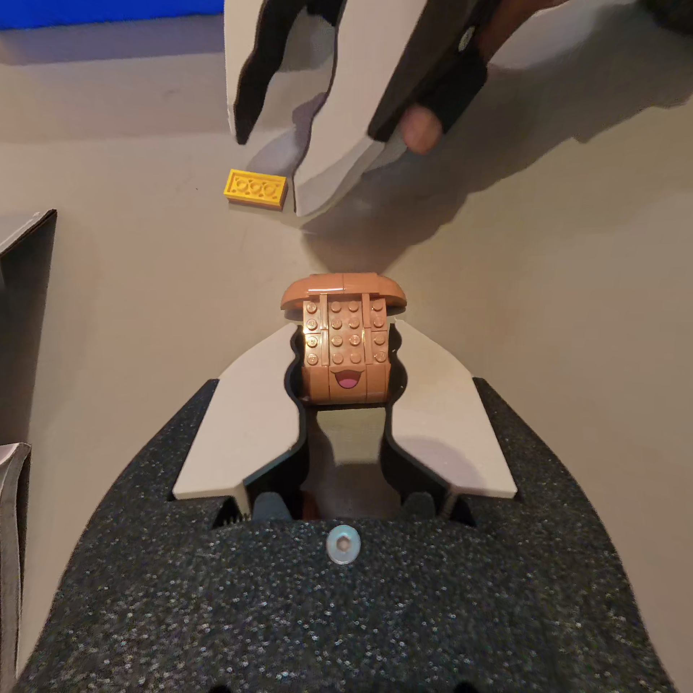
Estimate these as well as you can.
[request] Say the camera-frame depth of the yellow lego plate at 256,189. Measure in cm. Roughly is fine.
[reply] about 16 cm
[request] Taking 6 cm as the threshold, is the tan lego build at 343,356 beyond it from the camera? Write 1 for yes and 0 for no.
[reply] 1
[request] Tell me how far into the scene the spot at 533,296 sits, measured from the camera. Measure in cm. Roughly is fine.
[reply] about 15 cm
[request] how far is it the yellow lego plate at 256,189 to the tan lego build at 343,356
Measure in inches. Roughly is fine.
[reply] about 4 in
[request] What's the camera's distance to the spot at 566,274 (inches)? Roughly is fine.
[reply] about 6 in
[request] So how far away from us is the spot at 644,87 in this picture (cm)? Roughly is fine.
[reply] about 17 cm
